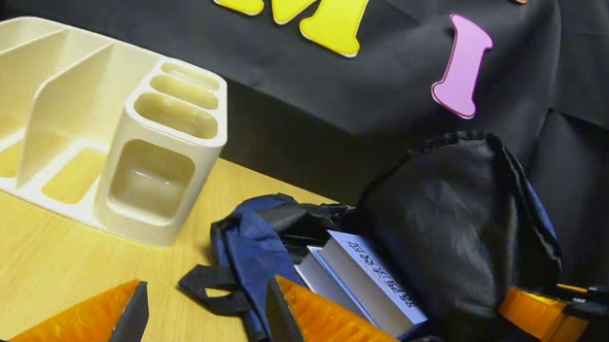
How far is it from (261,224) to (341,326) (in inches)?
10.73

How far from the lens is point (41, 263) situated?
0.546 feet

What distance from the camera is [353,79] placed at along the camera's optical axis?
2.144 feet

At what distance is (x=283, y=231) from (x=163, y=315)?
21.6 centimetres

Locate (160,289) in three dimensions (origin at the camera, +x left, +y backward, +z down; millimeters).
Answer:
(120, -231, 122)

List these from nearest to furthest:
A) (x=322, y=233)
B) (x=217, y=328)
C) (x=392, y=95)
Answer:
(x=217, y=328) < (x=322, y=233) < (x=392, y=95)

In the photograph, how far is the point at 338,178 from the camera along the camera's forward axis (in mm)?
743

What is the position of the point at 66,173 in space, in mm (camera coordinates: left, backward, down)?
(277, -283, 6)

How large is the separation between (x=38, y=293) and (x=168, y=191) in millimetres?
162

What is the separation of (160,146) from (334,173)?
0.54 metres

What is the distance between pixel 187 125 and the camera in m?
0.30

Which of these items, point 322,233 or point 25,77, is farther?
point 322,233

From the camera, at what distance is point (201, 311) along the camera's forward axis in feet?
0.78

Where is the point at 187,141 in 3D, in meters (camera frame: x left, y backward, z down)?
(0.098, -0.243, -0.028)

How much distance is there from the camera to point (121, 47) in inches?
13.75

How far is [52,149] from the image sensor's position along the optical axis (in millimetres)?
277

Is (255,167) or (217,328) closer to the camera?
(217,328)

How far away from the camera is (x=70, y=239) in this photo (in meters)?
0.21

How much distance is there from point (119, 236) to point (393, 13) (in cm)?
74.8

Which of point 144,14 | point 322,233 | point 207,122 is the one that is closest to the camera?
point 207,122

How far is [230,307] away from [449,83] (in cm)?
71.6

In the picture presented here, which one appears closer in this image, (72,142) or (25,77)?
(25,77)

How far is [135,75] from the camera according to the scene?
0.37 m
